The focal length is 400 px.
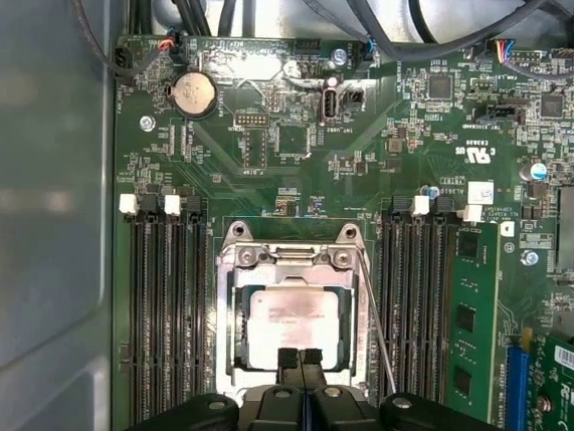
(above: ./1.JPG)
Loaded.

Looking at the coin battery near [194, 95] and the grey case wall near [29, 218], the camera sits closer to the grey case wall.
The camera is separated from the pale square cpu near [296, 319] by 19 cm.
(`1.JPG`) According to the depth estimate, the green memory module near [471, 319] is 18 cm from the camera.
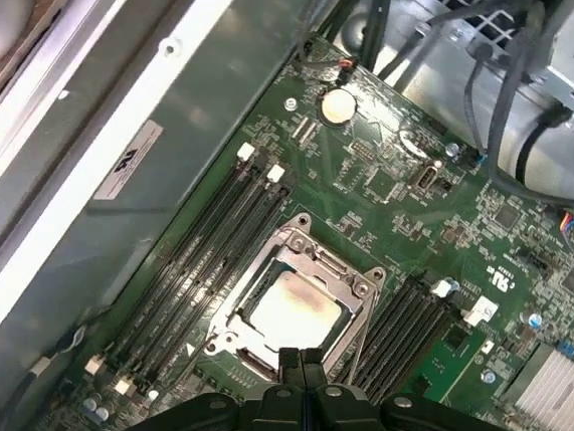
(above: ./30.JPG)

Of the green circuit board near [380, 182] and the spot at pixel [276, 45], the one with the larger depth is the green circuit board near [380, 182].
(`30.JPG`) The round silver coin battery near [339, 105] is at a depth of 23 cm.
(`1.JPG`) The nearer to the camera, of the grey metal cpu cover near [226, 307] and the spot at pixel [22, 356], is the spot at pixel [22, 356].
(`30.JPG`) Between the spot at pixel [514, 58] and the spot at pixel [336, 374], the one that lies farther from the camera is the spot at pixel [336, 374].
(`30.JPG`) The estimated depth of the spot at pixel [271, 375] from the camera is 24 cm.
